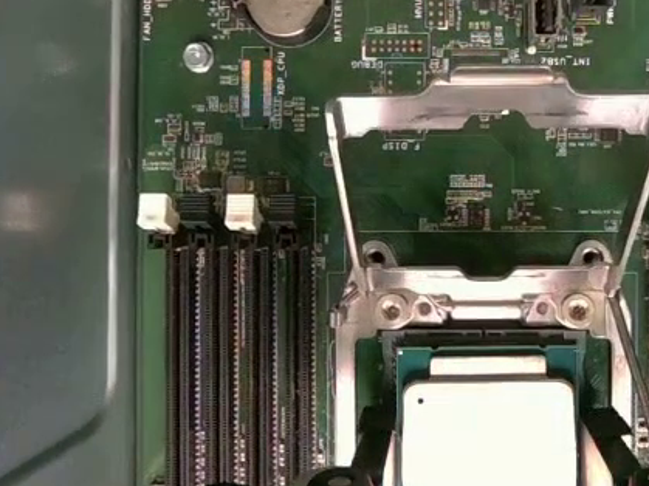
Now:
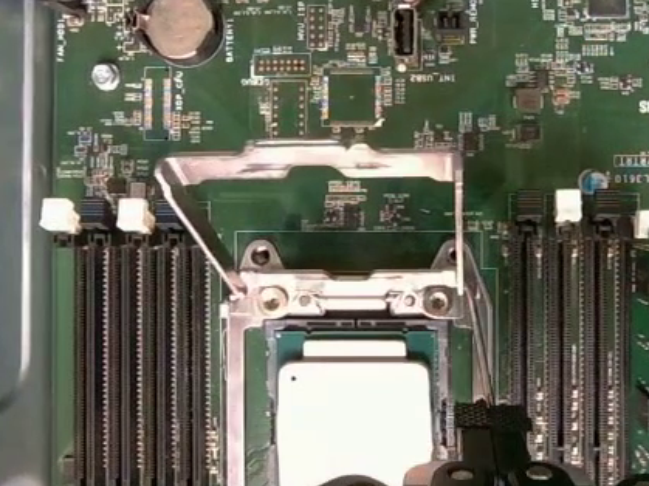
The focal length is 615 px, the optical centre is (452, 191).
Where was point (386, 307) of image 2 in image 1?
[519, 315]
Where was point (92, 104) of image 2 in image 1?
[182, 88]
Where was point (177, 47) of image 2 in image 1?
[282, 23]
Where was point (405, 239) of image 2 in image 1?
[535, 240]
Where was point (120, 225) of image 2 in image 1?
[227, 222]
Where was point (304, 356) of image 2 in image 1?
[431, 375]
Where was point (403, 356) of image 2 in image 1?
[542, 373]
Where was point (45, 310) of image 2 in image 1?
[131, 319]
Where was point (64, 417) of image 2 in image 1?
[151, 439]
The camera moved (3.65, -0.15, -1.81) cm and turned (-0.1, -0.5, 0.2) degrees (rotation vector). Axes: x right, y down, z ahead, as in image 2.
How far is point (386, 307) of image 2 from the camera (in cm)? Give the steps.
Same point in image 1: (519, 315)
Lens distortion: small
With the camera's turn undone = (519, 315) rotated by (0.1, 0.5, -0.2) degrees = (525, 314)
Shift in x = 525 - 386 = 139 px
Pixels from centre = 525 - 452 = 73 px
Depth = (focal length * move right - pixels from centre * move ahead) / shift = (615 * 3.65 - 73 * (-1.81)) / 139 = (2244.75 - (-132.13)) / 139 = 2376.88 / 139 = 17.1 cm
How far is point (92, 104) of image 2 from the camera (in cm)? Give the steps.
Same point in image 1: (182, 88)
Lens distortion: small
With the camera's turn undone = (182, 88) rotated by (0.1, 0.5, -0.2) degrees = (188, 88)
Shift in x = 188 - 92 = 96 px
Pixels from centre = 188 - 452 = -264 px
Depth = (focal length * move right - pixels from centre * move ahead) / shift = (615 * 3.65 - (-264) * (-1.81)) / 96 = (2244.75 - 477.84) / 96 = 1766.91 / 96 = 18.4 cm
